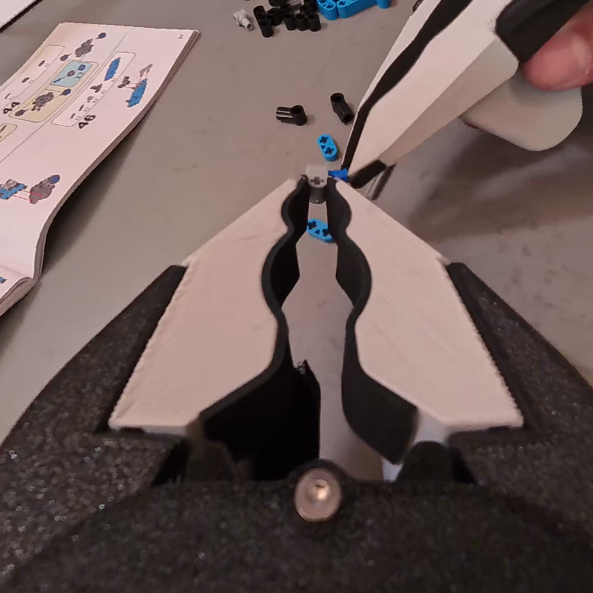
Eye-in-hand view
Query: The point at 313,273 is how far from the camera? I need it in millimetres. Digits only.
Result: 186
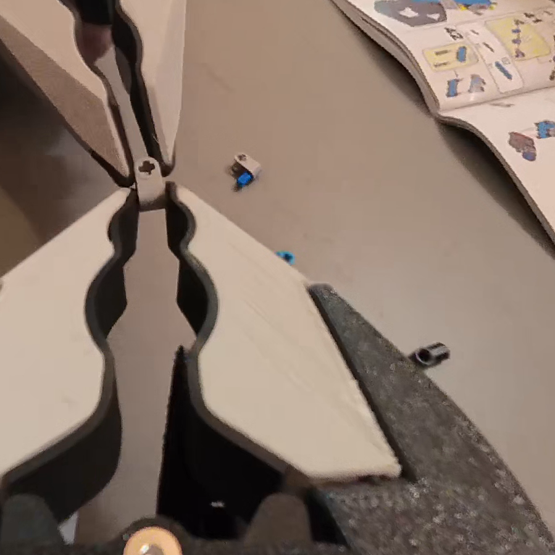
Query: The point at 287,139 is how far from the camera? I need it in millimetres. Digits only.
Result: 282
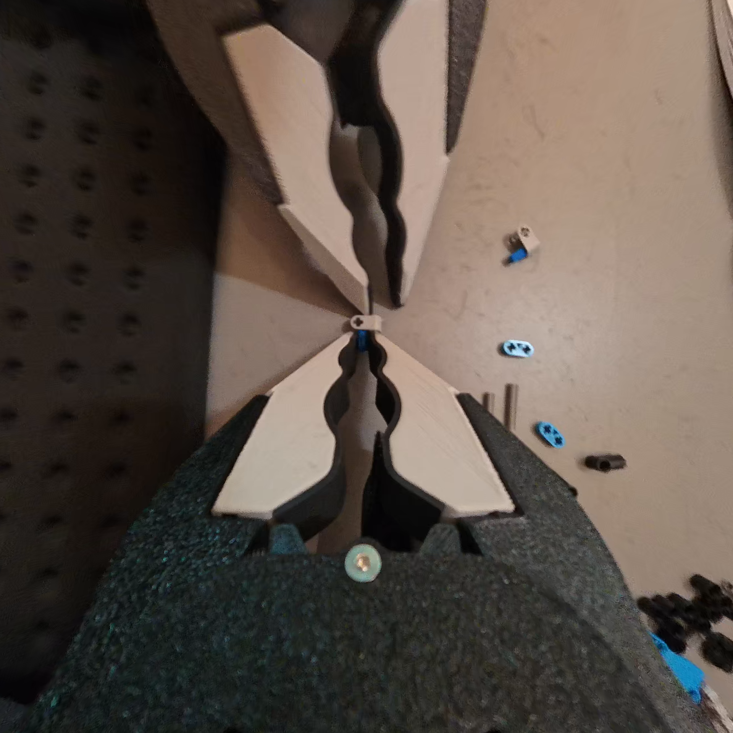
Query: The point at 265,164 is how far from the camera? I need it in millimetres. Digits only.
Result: 97
